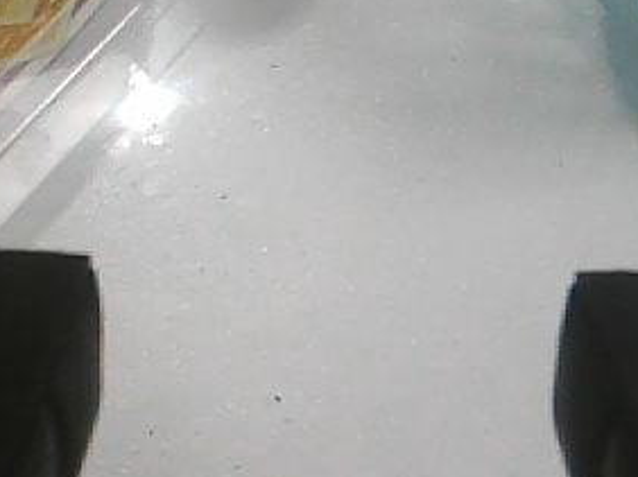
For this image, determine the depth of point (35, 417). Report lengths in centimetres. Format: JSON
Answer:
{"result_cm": 9.2}
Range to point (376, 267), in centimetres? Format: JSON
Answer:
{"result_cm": 35.2}
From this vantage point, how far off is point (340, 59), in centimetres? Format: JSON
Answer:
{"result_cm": 38.1}
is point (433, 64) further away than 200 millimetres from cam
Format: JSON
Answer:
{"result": true}
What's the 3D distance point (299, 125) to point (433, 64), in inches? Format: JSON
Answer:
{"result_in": 2.0}
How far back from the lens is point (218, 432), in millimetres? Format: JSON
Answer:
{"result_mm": 337}
